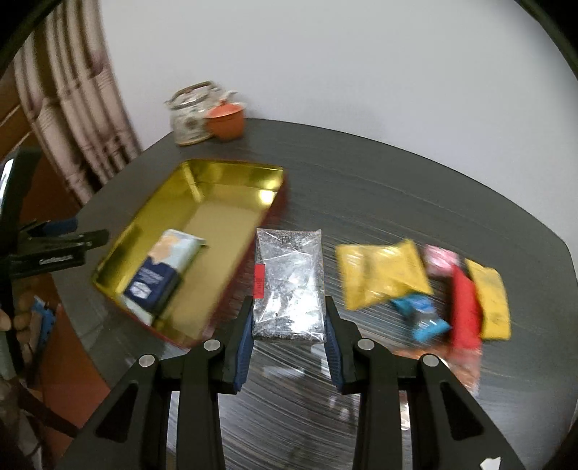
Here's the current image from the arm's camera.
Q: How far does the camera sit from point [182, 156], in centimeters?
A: about 41.8 centimeters
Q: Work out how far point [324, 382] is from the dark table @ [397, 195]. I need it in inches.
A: about 10.6 inches
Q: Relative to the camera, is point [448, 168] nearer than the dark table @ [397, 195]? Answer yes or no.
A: no
